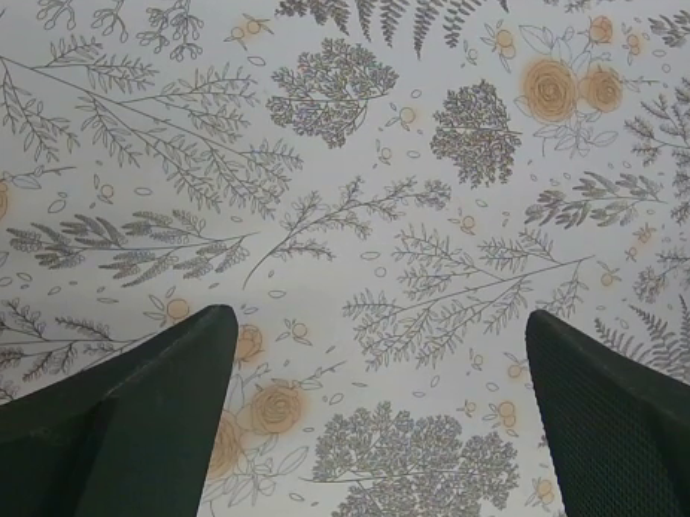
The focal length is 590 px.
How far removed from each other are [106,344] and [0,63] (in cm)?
14.1

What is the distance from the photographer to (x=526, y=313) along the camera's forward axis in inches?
14.00

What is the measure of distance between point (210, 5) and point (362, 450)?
0.828 ft

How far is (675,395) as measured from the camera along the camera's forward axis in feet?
0.283

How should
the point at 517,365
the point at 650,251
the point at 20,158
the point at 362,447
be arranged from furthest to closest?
the point at 650,251, the point at 517,365, the point at 362,447, the point at 20,158

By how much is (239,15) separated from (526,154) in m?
0.184

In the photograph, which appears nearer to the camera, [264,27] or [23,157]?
[23,157]

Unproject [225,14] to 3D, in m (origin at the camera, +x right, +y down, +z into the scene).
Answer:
(-0.061, -0.126, 0.303)

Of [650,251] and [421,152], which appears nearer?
[421,152]

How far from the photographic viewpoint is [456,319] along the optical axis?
34.3 cm

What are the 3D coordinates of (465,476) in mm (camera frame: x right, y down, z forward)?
(73, 131, 348)

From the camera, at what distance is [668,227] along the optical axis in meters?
0.383

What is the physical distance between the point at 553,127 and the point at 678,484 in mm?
320

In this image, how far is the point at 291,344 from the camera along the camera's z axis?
0.318 m

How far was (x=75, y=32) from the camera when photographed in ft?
0.936

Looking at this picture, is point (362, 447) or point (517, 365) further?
point (517, 365)

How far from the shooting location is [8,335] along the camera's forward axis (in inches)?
11.13

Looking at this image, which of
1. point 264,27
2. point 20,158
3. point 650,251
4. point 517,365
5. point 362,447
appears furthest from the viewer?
point 650,251

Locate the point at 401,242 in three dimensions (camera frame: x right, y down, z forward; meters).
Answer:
(0.033, -0.009, 0.332)

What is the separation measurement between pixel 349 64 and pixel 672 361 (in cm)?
29.3

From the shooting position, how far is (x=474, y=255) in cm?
34.5

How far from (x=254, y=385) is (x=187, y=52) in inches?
6.87

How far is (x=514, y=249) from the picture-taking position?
352 mm
